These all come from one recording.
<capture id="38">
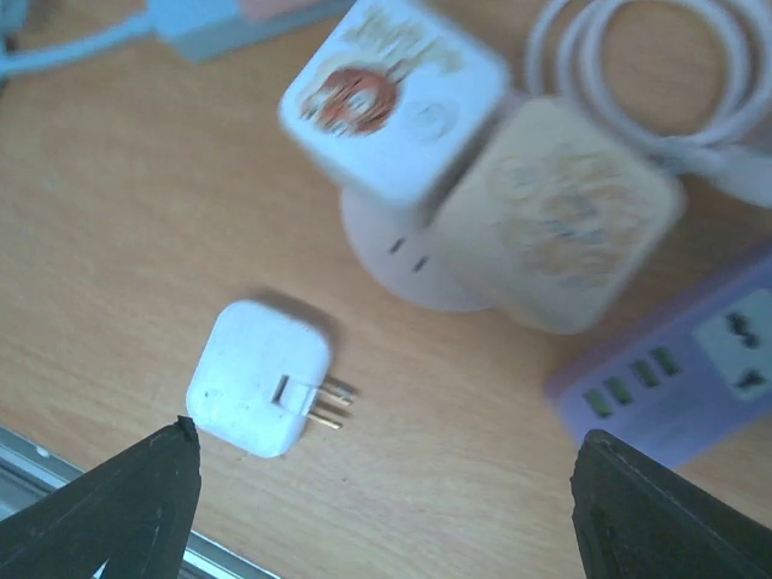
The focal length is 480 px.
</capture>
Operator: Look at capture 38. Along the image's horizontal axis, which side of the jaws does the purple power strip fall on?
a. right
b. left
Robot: a. right
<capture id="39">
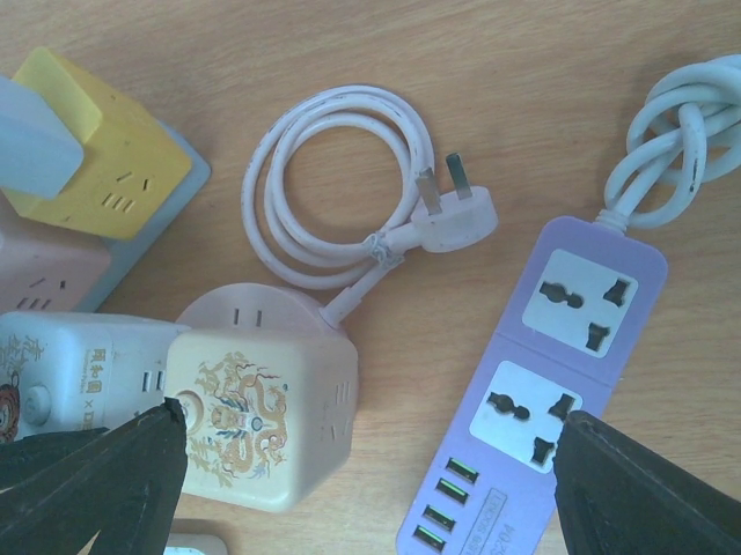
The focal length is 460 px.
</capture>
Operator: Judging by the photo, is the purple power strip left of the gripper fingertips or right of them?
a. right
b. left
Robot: a. right
